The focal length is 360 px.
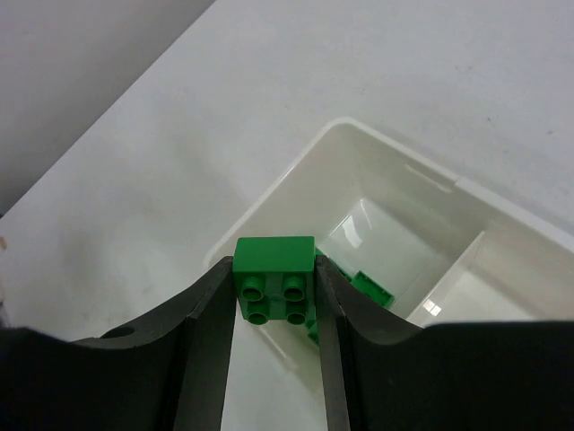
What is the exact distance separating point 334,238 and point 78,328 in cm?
28.6

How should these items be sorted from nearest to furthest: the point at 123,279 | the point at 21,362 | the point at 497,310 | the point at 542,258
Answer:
1. the point at 21,362
2. the point at 542,258
3. the point at 497,310
4. the point at 123,279

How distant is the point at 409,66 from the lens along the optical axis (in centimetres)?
34.0

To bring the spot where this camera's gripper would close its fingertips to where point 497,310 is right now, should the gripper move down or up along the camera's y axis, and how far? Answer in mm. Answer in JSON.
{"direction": "down", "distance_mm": 42}

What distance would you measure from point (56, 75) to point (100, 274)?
31.7cm

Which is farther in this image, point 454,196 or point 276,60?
point 276,60

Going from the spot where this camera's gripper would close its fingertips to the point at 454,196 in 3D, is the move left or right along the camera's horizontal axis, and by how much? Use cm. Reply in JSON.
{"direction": "right", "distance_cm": 9.8}

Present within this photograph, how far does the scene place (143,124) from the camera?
0.459m

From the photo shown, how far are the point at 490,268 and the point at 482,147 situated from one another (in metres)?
0.106

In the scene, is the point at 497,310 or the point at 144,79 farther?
the point at 144,79

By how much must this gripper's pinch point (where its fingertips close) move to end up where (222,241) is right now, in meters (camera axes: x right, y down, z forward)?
(-0.037, -0.004, 0.081)

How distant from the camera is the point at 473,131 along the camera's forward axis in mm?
292

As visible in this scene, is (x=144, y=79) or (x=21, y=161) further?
(x=21, y=161)

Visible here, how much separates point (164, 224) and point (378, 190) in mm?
228

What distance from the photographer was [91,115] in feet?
1.850

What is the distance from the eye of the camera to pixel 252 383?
0.280 m

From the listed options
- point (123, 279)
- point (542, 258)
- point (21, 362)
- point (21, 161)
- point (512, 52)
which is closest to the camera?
point (21, 362)

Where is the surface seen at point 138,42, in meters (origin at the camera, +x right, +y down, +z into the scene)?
(-0.233, -0.272, 0.545)

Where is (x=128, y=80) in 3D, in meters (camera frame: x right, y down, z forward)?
(-0.259, -0.222, 0.568)

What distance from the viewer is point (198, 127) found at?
0.417 metres

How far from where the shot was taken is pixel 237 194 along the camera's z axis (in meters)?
0.358

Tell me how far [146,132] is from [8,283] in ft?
0.838

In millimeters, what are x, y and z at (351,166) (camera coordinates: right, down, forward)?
(46, -38, 265)

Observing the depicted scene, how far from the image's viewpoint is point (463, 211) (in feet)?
0.664

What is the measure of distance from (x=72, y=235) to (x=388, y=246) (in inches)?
14.70

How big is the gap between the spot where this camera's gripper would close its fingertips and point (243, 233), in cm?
8.8

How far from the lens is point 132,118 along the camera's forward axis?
0.474 metres
